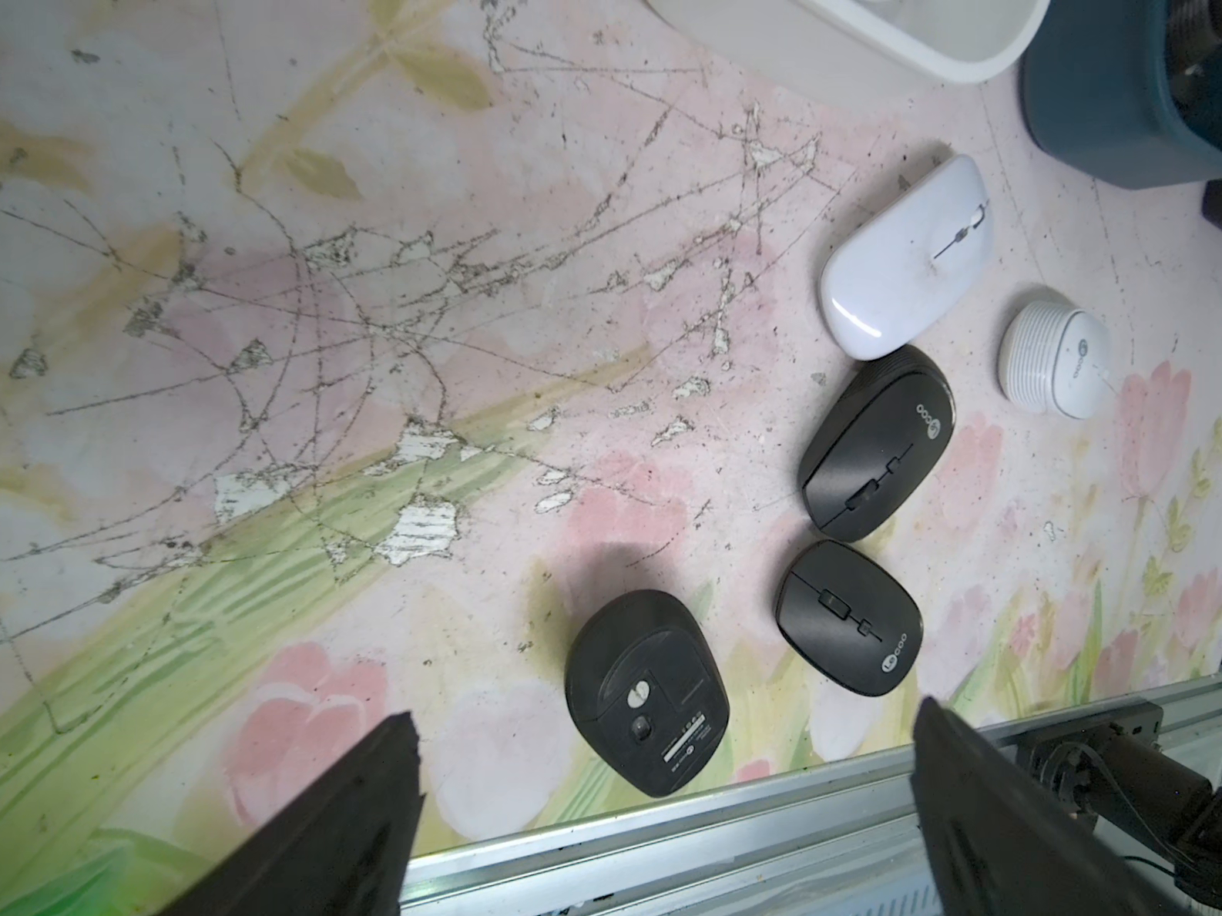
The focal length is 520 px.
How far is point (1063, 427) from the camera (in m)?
0.347
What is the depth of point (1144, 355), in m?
0.375
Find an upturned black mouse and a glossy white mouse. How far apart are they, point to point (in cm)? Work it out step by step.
Upturned black mouse: at (645, 696), depth ≈ 20.2 cm
Glossy white mouse: at (904, 255), depth ≈ 23.3 cm
Difference in the image plane ≈ 20.6 cm
Depth difference = 23.3 - 20.2 = 3.1 cm
Straight-line distance = sqrt(difference in the image plane^2 + depth difference^2) = sqrt(20.6^2 + 3.1^2) = 20.8 cm
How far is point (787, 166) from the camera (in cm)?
22.8
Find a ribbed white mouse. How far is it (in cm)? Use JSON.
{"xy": [1053, 357], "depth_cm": 28.4}
